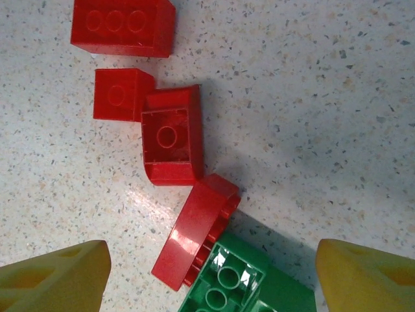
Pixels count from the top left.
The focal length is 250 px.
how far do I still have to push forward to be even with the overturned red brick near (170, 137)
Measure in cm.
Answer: 7.4
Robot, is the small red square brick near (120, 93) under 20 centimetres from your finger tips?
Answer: yes
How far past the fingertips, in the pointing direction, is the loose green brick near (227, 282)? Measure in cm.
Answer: 2.8
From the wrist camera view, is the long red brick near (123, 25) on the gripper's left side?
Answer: yes
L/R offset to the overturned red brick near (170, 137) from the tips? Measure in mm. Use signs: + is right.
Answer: -25
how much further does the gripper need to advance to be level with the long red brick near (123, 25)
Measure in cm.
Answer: 10.4
